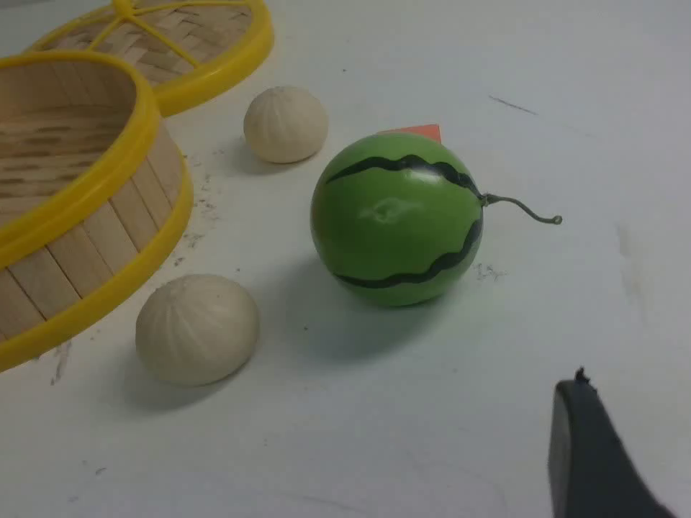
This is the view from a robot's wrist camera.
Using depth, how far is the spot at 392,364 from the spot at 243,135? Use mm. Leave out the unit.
232
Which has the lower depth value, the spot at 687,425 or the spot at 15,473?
spot at 687,425
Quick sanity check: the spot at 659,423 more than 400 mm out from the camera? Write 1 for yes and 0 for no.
0
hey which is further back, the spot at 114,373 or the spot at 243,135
spot at 243,135
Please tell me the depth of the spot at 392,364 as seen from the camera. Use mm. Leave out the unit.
278
